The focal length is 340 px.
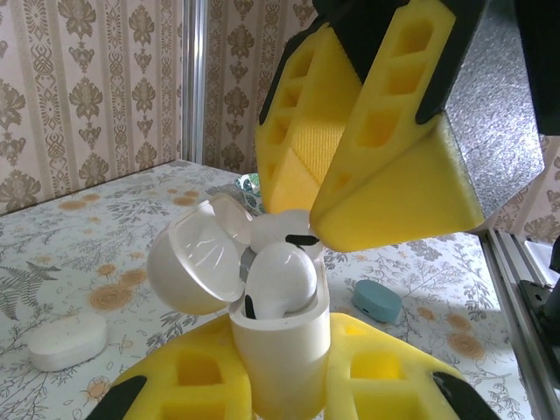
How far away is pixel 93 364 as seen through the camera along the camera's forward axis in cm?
29.8

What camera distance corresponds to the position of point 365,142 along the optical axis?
82mm

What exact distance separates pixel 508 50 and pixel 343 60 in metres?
0.051

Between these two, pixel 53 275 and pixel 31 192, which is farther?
pixel 31 192

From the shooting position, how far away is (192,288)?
2.50 inches

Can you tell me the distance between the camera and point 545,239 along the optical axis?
0.670 metres

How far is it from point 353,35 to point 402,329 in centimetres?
35.9

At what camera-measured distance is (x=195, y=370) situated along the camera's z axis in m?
0.069

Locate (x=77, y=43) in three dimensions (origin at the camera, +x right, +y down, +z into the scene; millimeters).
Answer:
(-345, -281, 566)

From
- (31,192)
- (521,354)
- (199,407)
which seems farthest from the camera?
(31,192)

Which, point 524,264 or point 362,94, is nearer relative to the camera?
point 362,94

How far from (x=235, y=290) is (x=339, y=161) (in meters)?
0.040

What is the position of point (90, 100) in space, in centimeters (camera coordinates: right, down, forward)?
(-35.0, -20.1, 61.4)

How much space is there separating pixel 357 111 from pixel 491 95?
1.14 inches

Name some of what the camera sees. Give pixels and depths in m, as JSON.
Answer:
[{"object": "lid", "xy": [197, 262], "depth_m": 0.066}, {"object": "white charging case", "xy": [284, 350], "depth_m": 0.064}]

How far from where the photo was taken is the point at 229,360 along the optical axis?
0.067 m

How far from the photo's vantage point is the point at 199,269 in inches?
2.56

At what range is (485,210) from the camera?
3.20 inches
